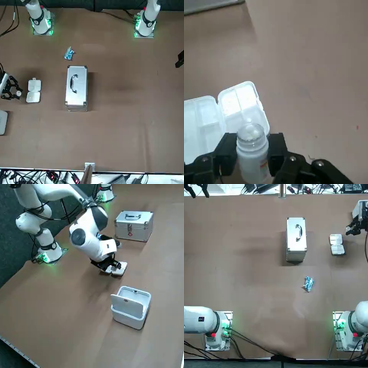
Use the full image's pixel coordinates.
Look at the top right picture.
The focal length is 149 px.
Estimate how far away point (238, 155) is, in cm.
12.1
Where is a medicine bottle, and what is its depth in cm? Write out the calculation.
Location: (251, 163)
Endpoints: (236, 151), (268, 150)
Apparent span = sqrt((268 - 236)**2 + (151 - 150)**2) = 32 px
Actual span ~ 2.6 cm
Distance = focal length * actual span / apparent span = 149 * 2.6 / 32 = 12.1 cm
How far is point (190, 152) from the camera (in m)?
0.24
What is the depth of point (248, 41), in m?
0.35
